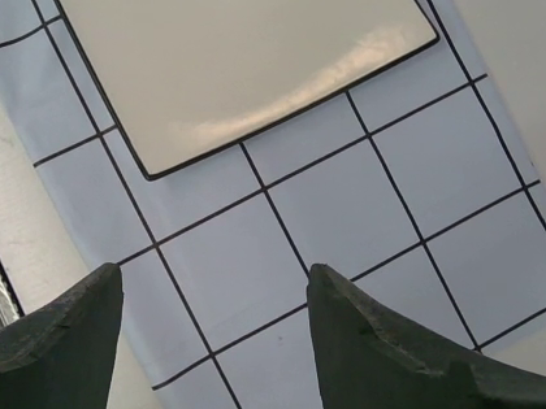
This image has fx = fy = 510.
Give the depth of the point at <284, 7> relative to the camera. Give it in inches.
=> around 14 inches
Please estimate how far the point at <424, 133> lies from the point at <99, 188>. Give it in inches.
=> around 9 inches
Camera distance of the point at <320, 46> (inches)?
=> around 14 inches
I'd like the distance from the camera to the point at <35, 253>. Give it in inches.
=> around 13 inches
